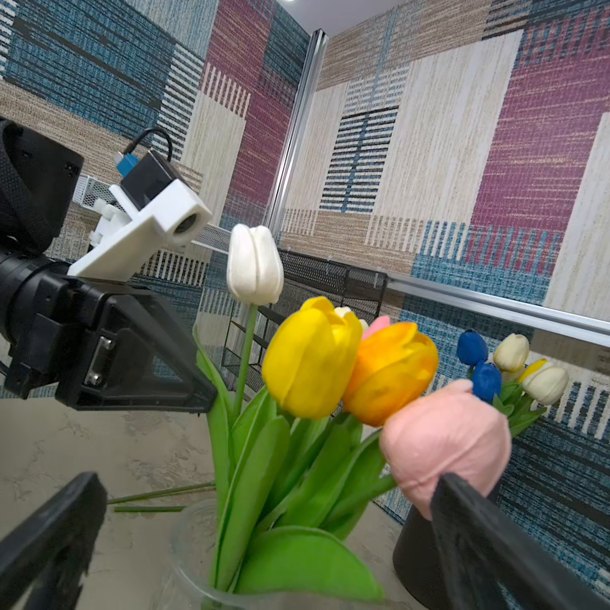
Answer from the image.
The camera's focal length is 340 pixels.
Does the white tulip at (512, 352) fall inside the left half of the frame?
No.
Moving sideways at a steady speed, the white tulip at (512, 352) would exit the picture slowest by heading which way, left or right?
Left.
